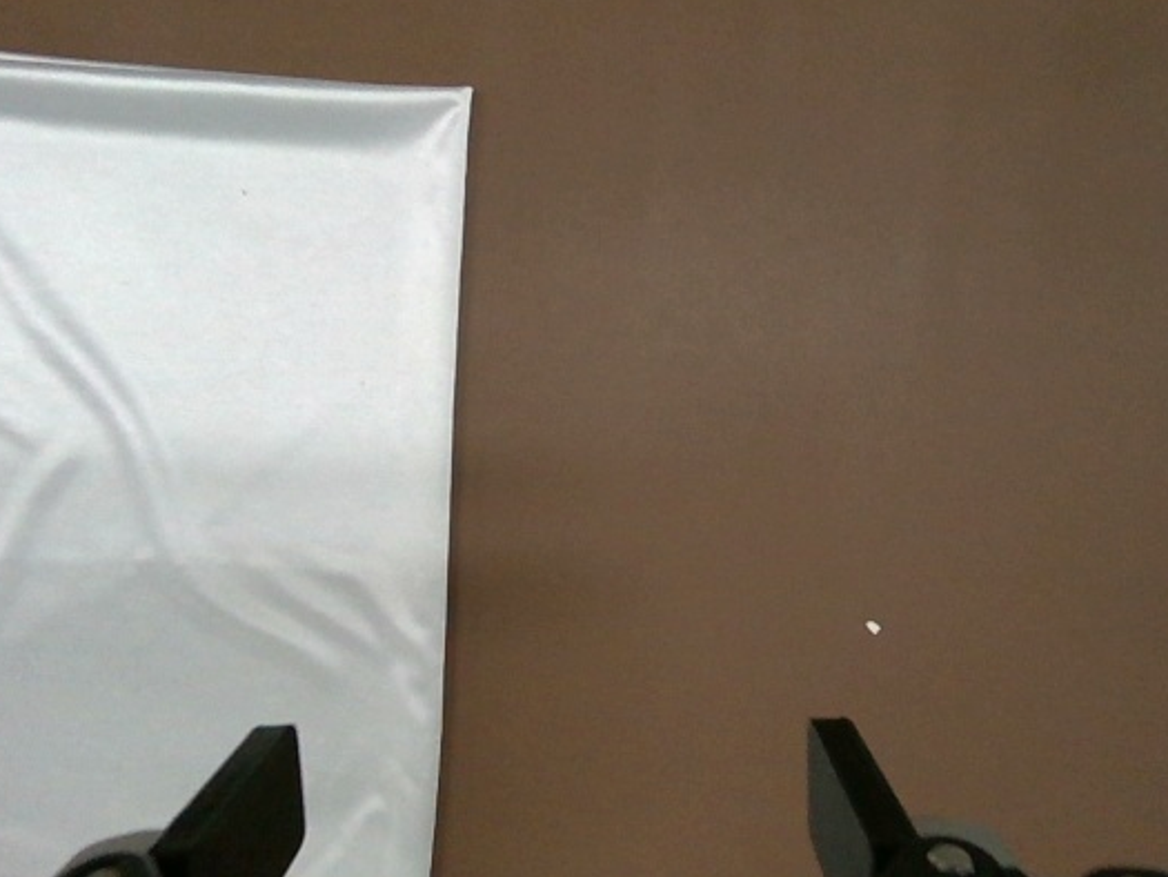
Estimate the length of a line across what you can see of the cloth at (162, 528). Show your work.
True size ≈ 51.6 cm
Endpoints: (148, 826), (184, 72)
Size in the image = sqrt((184 - 148)^2 + (826 - 72)^2) = 755 px
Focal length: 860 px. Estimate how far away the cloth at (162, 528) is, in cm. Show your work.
Distance = focal length * true size / size in the image = 860 * 51.6 / 755 = 58.8 cm
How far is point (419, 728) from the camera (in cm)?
59.8
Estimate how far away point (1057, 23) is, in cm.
58.7
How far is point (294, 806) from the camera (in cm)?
14.7
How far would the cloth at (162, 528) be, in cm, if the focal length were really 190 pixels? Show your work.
Distance = focal length * true size / size in the image = 190 * 51.6 / 755 = 13.0 cm
